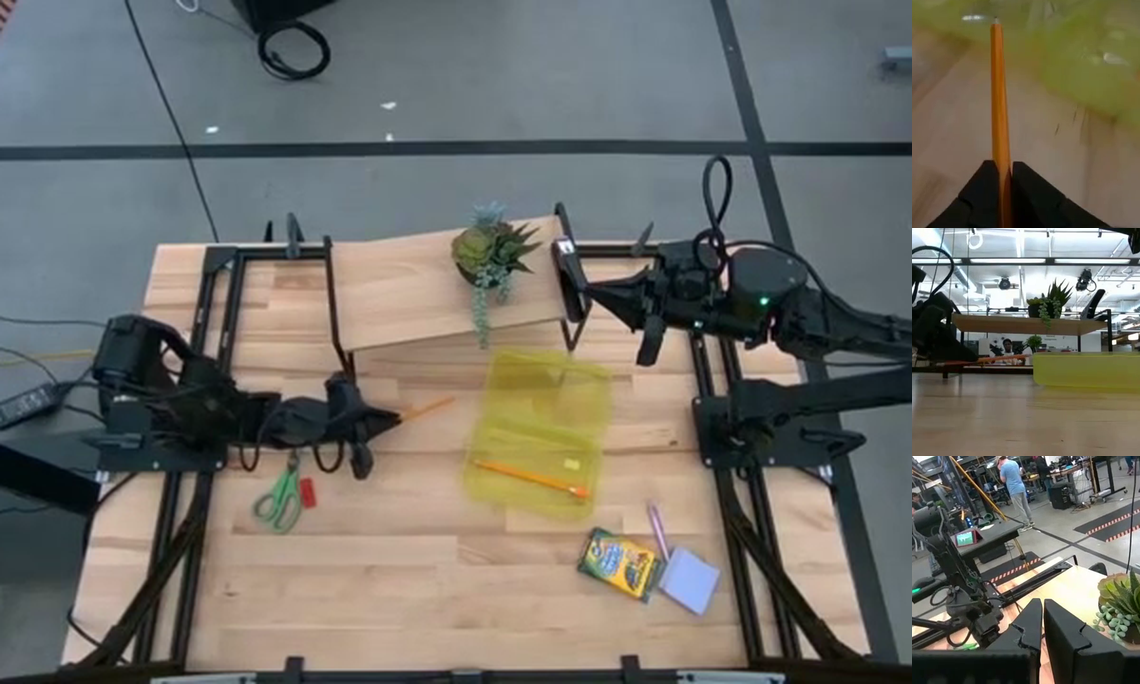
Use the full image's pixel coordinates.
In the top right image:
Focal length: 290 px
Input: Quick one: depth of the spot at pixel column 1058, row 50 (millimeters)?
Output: I'd say 301 millimeters.
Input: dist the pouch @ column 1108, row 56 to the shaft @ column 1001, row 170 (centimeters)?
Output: My estimate is 25.9 centimeters.
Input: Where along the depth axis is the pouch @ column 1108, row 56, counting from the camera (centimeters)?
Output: It's about 32.4 centimeters away.
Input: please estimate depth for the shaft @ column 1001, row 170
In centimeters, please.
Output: Its depth is about 9.7 centimeters.
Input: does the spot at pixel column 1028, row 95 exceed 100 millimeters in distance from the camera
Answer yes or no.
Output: Yes
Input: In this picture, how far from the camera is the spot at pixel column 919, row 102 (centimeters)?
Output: Its depth is about 18.8 centimeters.
